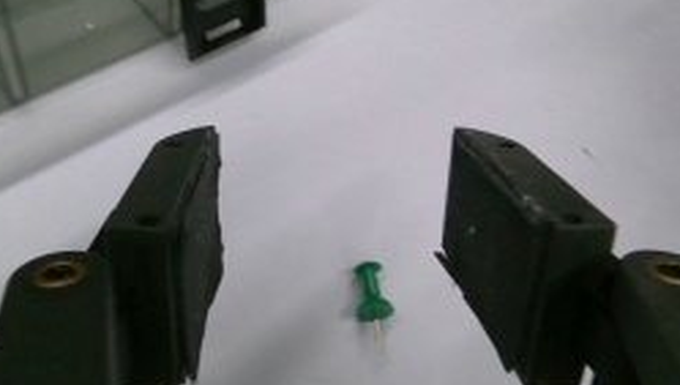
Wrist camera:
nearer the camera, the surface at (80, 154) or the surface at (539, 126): surface at (80, 154)
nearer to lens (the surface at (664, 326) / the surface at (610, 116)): surface at (664, 326)
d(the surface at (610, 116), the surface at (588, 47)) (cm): 3.2
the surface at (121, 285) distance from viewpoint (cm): 7.5
